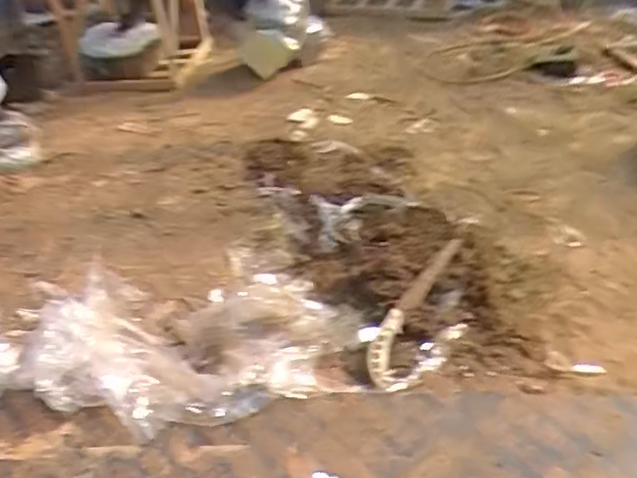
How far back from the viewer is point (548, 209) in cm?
165.3

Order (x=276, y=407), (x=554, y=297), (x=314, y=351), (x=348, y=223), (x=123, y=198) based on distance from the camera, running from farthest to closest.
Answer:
(x=123, y=198)
(x=348, y=223)
(x=554, y=297)
(x=314, y=351)
(x=276, y=407)

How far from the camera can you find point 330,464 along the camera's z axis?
0.944 m

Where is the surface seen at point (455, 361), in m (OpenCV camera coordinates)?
(0.264, 0.237, 1.173)

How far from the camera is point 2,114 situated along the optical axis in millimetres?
2161

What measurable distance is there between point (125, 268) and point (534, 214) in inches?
42.00

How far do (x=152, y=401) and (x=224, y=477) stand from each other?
0.201m

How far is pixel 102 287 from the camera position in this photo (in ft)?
4.123

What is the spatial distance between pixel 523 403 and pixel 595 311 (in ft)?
1.258

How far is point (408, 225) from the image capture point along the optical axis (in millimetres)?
1496

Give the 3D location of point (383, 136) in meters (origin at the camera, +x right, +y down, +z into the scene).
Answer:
(0.233, -0.367, 2.240)

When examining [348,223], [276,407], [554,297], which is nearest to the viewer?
[276,407]

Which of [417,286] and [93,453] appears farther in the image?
[417,286]

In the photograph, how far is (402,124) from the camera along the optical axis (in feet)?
7.457

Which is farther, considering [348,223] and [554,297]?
[348,223]

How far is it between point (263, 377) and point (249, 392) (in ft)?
0.111

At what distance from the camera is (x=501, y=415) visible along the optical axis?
102.1 cm

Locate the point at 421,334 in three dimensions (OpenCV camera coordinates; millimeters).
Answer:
(206, 190, 1218)

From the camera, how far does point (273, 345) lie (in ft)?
3.772

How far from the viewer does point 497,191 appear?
176.9 centimetres

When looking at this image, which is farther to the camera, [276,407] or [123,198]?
[123,198]

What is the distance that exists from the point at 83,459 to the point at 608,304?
109.3cm

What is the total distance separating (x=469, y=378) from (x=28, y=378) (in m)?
0.797
